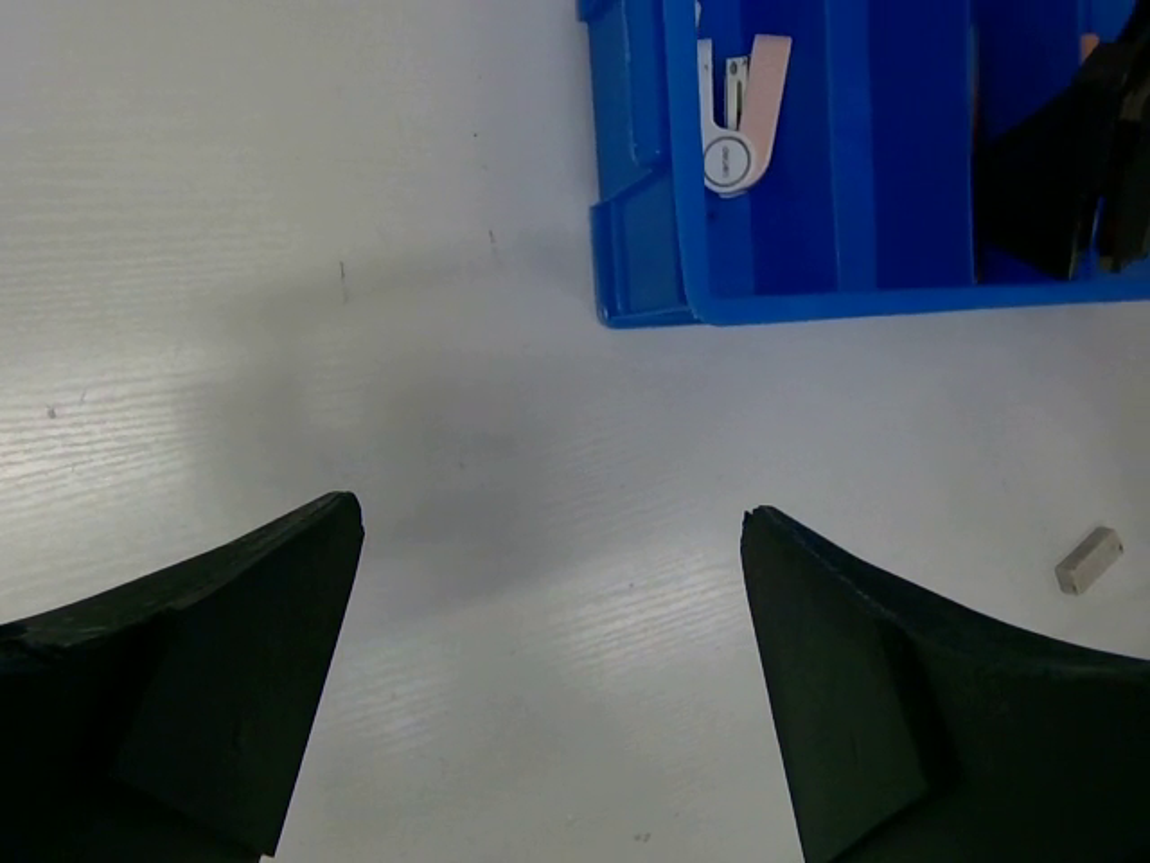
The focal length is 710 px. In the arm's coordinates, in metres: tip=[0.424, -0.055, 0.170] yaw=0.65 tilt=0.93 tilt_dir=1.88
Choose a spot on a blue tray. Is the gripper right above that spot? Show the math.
Blue tray: pixel (852, 229)
Where the gripper would land: (408, 468)
Gap right in the image ≈ 0.228 m
Gap up in the image ≈ 0.122 m
Image right, in the arm's axes = (cos(yaw), sin(yaw)) = (cos(0.65), sin(0.65)) = (0.796, 0.605)
Image up, in the arm's axes = (-sin(yaw), cos(yaw)) = (-0.605, 0.796)
Move = gap right × image right + gap up × image up = 0.228 × (0.796, 0.605) + 0.122 × (-0.605, 0.796) = (0.108, 0.235) m
Target = tip + move = (0.424, -0.055) + (0.108, 0.235) = (0.532, 0.180) m
Length of the move = √(0.108² + 0.235²) = 0.259 m
Lined up (within 0.02 m)? 0.259 ≥ 0.02, so no
